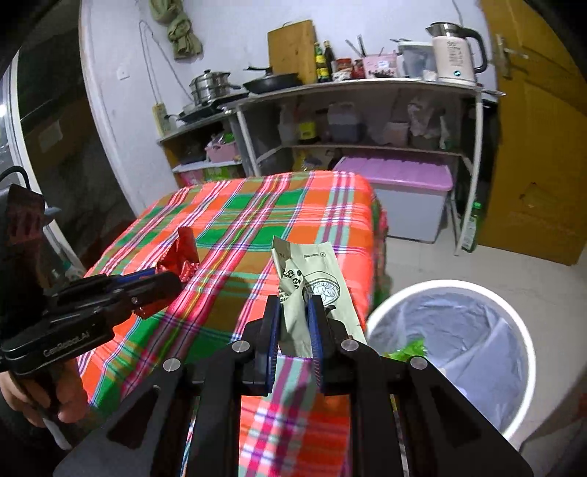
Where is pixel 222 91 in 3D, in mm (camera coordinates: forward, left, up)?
(1040, 405, 902)

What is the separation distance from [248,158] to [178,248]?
1007mm

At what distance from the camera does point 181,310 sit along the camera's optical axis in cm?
24.9

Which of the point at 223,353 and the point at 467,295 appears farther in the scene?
the point at 467,295

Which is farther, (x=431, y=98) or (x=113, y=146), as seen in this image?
(x=113, y=146)

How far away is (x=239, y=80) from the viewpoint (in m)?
1.20

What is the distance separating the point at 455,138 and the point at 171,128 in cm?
169.4

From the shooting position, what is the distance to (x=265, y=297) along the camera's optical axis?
241 mm

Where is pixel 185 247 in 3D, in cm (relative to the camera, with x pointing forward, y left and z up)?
(16.2, 8.2, -0.1)

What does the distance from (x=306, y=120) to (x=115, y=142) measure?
1186mm

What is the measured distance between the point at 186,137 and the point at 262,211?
1.30 m

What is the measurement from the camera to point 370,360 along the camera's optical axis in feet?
0.23

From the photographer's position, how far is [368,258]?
267mm

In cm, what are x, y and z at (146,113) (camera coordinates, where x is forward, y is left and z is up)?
(104.3, 94.2, 86.3)

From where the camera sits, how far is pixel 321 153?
1.23m

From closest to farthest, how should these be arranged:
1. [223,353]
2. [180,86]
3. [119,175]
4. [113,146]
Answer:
1. [223,353]
2. [113,146]
3. [119,175]
4. [180,86]

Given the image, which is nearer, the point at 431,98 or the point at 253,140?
the point at 431,98

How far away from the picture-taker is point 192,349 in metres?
0.20

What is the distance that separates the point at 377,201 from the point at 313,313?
0.38 m

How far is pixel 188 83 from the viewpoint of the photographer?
1252 millimetres

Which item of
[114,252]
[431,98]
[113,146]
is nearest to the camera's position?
[114,252]

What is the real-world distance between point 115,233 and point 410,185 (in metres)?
2.50

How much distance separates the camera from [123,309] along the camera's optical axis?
10.2 cm
